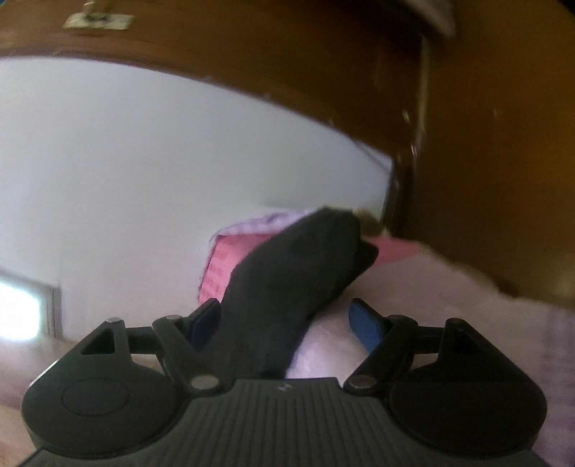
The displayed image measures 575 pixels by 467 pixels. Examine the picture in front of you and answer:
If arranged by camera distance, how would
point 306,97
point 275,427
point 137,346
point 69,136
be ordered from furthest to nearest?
point 306,97, point 69,136, point 137,346, point 275,427

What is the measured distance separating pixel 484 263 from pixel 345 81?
1.795 feet

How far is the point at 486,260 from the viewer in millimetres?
483

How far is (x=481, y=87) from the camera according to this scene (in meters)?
0.493

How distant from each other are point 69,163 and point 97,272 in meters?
0.221

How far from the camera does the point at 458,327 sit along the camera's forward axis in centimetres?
7.9

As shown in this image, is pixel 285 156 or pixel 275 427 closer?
pixel 275 427

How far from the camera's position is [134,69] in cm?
38.0

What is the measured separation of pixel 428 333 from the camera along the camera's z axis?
8.3cm

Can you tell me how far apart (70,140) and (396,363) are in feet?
1.897

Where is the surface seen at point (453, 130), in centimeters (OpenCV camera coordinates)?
(45.3, -31.1, 58.8)

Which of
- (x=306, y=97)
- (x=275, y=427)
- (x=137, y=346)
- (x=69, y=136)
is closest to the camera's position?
(x=275, y=427)

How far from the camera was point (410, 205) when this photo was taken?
70.5 cm

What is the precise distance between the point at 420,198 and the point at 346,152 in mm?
258

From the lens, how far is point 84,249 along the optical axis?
0.405 metres

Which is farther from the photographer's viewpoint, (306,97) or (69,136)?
(306,97)

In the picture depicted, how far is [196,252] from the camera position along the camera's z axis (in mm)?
499

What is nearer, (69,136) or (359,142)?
(69,136)

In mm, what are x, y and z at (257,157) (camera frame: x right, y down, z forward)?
(-63, -176, 521)

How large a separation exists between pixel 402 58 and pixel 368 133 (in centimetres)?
34.3

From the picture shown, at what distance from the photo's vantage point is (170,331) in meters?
0.081

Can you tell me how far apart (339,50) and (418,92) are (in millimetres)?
310

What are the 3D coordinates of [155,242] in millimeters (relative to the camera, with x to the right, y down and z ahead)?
(-252, -3, 464)
